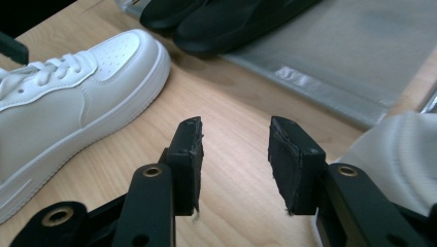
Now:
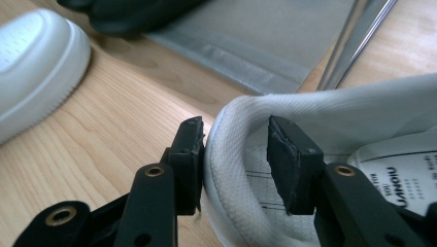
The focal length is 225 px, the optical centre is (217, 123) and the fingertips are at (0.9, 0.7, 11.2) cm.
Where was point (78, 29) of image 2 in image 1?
[163, 47]
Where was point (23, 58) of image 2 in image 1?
[122, 70]
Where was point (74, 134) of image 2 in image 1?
[154, 142]
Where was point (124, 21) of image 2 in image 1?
[208, 41]
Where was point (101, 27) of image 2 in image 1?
[185, 46]
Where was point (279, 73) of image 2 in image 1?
[365, 97]
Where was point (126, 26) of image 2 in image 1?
[208, 46]
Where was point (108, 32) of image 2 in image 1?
[191, 51]
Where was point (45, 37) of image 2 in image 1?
[141, 53]
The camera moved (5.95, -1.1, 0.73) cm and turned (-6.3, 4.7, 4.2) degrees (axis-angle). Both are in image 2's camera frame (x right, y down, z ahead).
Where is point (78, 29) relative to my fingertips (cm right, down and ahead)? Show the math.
Same point in image 1: (163, 47)
Lens distortion: small
With the camera's turn undone = (163, 47) rotated by (6.3, -4.7, -4.2) degrees = (133, 21)
Shift in x = 133 - 78 = 55 px
Pixels from centre = 133 - 217 = -84 px
Depth = (focal length · move right - pixels from centre · move ahead) / shift = (225 · 5.95 - (-84) · 0.73) / 55 = (1338.75 - (-61.32)) / 55 = 1400.07 / 55 = 25.5 cm
Right of the camera ≈ -16.0 cm
Down from the camera ≈ -10.8 cm
From the fingertips = (right, down, depth) - fingertips = (-16.0, -10.8, 25.5) - (0.9, 0.7, 11.2) = (-16.9, -11.5, 14.3) cm
Between the fingers? no
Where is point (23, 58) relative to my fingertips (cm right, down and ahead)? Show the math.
Same point in image 1: (122, 70)
Lens distortion: small
With the camera's turn undone = (122, 70) rotated by (6.3, -4.7, -4.2) degrees = (91, 49)
Shift in x = 91 - 23 = 68 px
Pixels from centre = 91 - 217 = -126 px
Depth = (focal length · move right - pixels from centre · move ahead) / shift = (225 · 5.95 - (-126) · 0.73) / 68 = (1338.75 - (-91.98)) / 68 = 1430.73 / 68 = 21.0 cm
Right of the camera ≈ -18.4 cm
Down from the camera ≈ -6.2 cm
From the fingertips = (right, down, depth) - fingertips = (-18.4, -6.2, 21.0) - (0.9, 0.7, 11.2) = (-19.3, -6.9, 9.8) cm
Between the fingers? no
